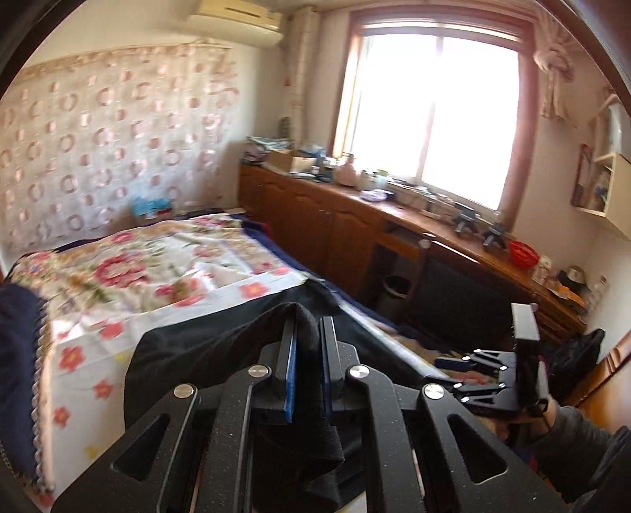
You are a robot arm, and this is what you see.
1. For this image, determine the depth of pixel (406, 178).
151.5 centimeters.
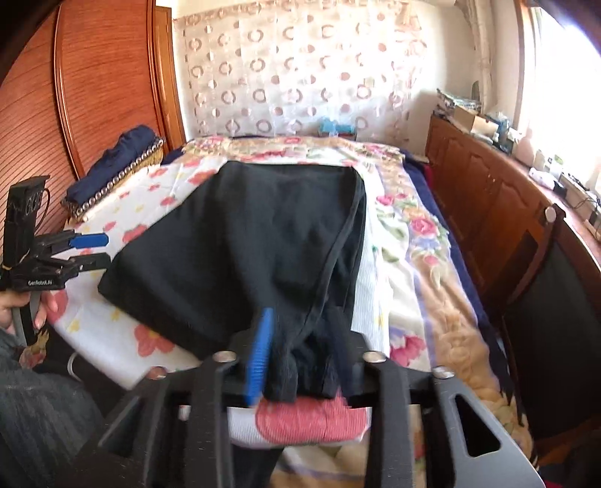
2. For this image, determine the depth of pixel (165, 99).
107.9 centimeters.
